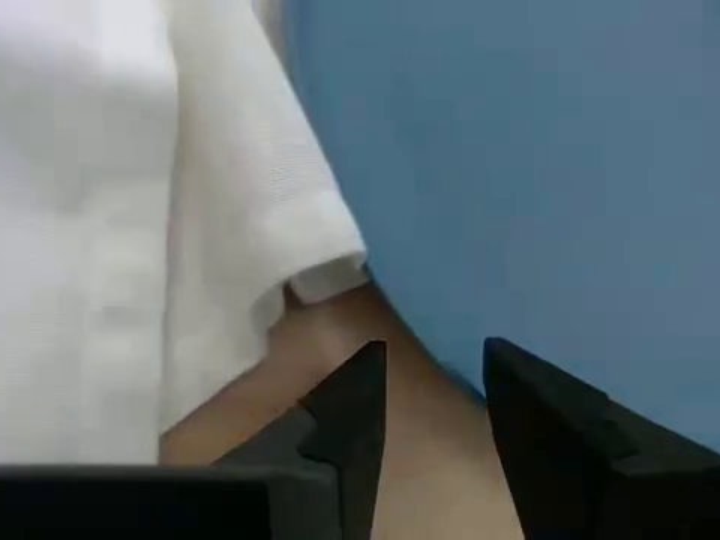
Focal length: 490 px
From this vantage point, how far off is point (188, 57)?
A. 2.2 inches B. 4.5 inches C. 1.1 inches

B. 4.5 inches

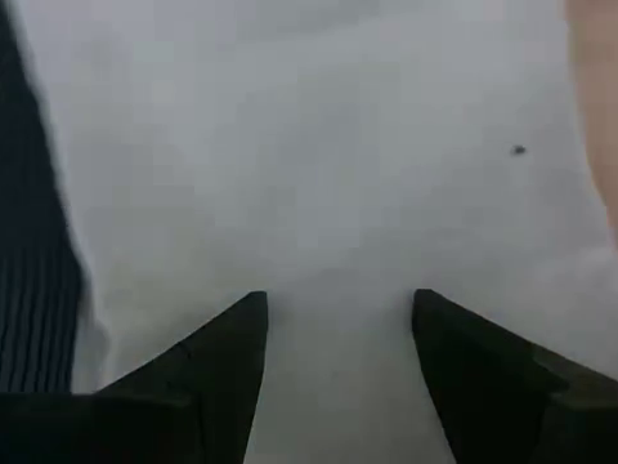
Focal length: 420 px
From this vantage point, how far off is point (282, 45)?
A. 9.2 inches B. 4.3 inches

B. 4.3 inches

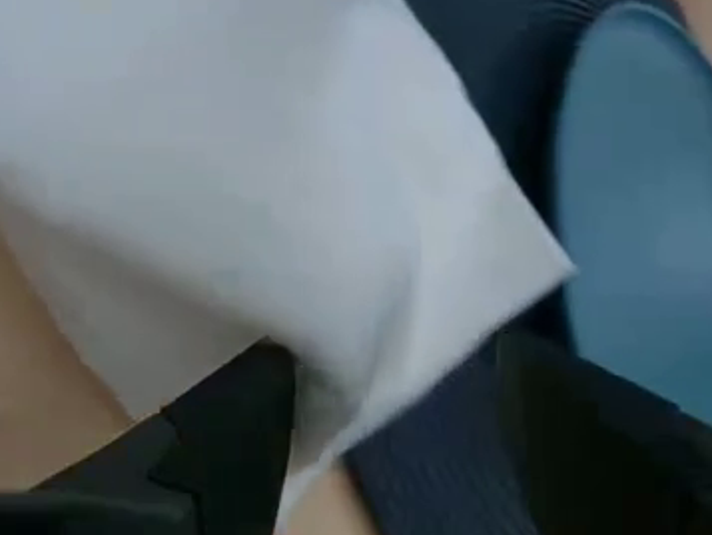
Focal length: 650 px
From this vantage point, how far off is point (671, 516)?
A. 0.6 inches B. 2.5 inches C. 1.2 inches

B. 2.5 inches

